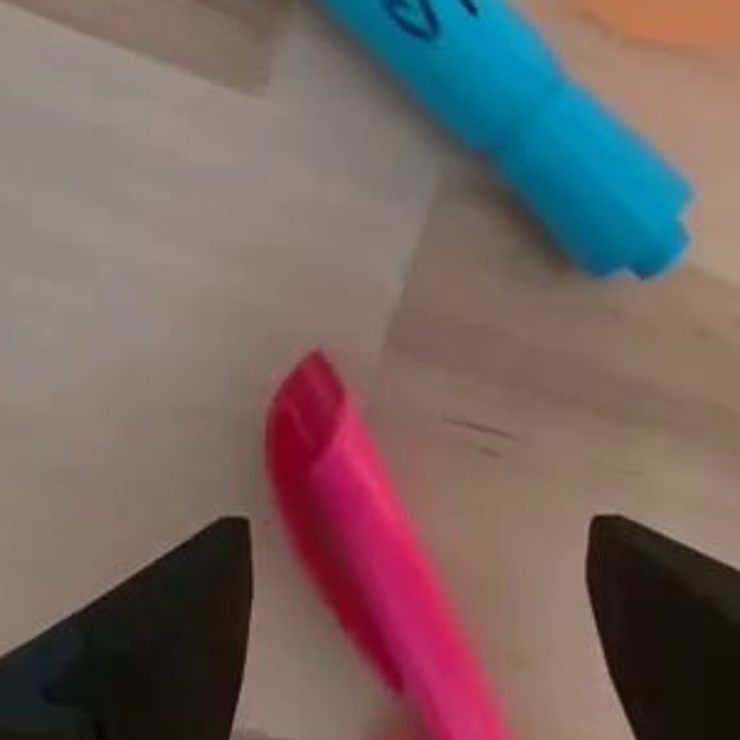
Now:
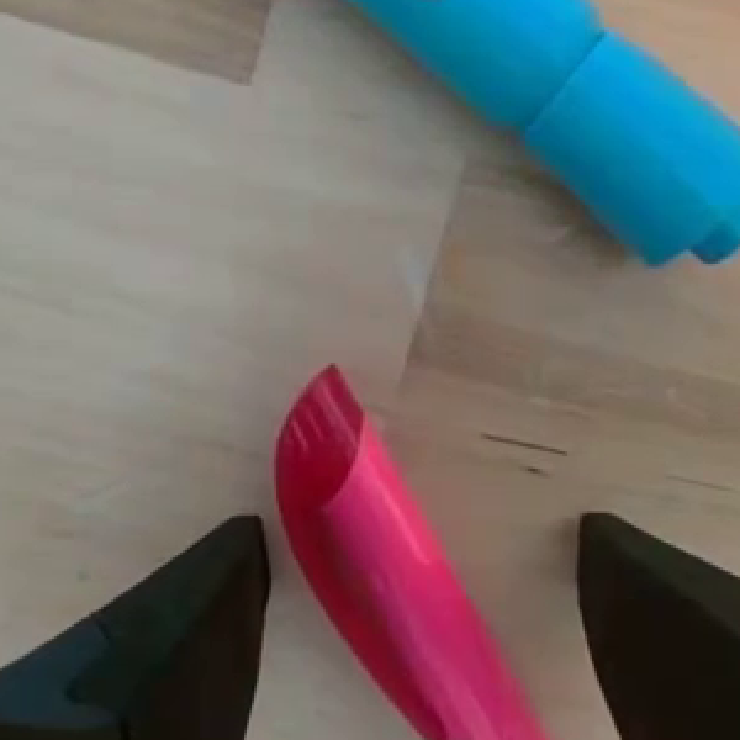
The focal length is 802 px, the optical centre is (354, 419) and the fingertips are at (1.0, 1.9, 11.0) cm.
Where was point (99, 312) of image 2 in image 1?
[102, 290]
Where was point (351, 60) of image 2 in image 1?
[350, 82]
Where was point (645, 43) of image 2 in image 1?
[598, 92]
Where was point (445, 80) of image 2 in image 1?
[431, 108]
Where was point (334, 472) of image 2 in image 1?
[318, 443]
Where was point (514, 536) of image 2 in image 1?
[470, 506]
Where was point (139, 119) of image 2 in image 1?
[156, 118]
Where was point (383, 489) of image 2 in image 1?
[362, 462]
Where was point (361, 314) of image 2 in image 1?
[342, 306]
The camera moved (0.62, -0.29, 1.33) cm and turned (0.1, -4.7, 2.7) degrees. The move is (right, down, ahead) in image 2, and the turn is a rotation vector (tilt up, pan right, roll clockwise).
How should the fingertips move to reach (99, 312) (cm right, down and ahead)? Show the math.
In image 1: (102, 290)
Lens distortion: small
Corrected for the turn = (102, 290) rotated by (-0.1, 4.7, -2.7) degrees = (167, 304)
Shift in x = 167 - 99 = 68 px
Pixels from centre = 167 - 354 = -187 px
Depth = (focal length * move right - pixels from centre * move ahead) / shift = (802 * 0.62 - (-187) * 1.33) / 68 = (497.24 - (-248.71)) / 68 = 745.95 / 68 = 11.0 cm
Right of the camera = (x - centre x) * depth / focal length = (99 - 354) * 11.0 / 802 = -3.5 cm
Down from the camera = (y - centre y) * depth / focal length = (312 - 419) * 11.0 / 802 = -1.5 cm
From the fingertips = (right, down, depth) - fingertips = (-3.5, -1.5, 11.0) - (1.0, 1.9, 11.0) = (-4.5, -3.4, 0.0) cm
Would the fingertips close on that exact spot? no
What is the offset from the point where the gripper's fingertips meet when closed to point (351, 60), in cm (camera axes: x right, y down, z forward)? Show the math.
In image 1: (350, 82)
Lens distortion: small
Corrected for the turn = (350, 82) rotated by (-0.1, 4.7, -2.7) degrees = (400, 82)
Shift in x = 400 - 351 = 49 px
Pixels from centre = 400 - 354 = 46 px
Depth = (focal length * move right - pixels from centre * move ahead) / shift = (802 * 0.62 - 46 * 1.33) / 49 = (497.24 - 61.18) / 49 = 436.06 / 49 = 8.9 cm
Right of the camera = (x - centre x) * depth / focal length = (351 - 354) * 8.9 / 802 = 0.0 cm
Down from the camera = (y - centre y) * depth / focal length = (60 - 419) * 8.9 / 802 = -4.0 cm
From the fingertips = (right, down, depth) - fingertips = (0.0, -4.0, 8.9) - (1.0, 1.9, 11.0) = (-1.0, -5.9, -2.1) cm
Would the fingertips close on that exact spot? no
